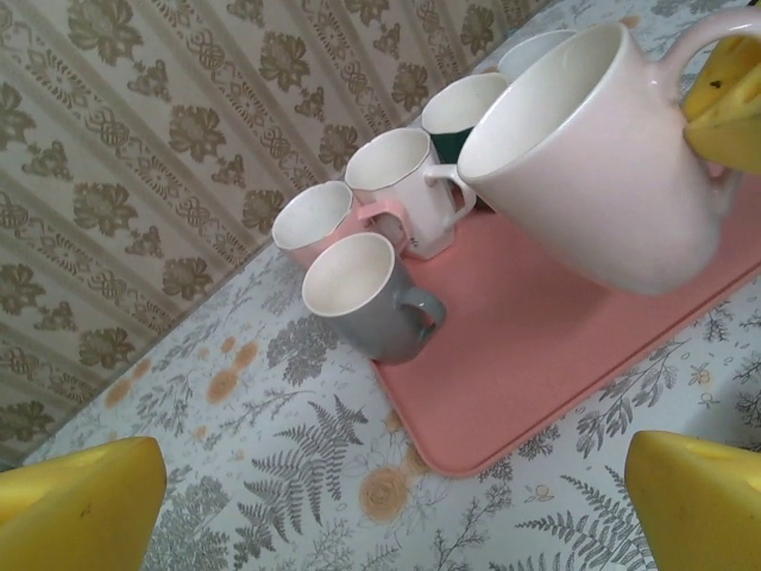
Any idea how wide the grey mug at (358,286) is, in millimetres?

71

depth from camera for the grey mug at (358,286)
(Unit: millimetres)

388

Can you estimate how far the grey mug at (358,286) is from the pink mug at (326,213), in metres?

0.088

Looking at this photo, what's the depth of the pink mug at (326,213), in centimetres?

43.4

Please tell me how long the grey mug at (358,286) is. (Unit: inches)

4.5

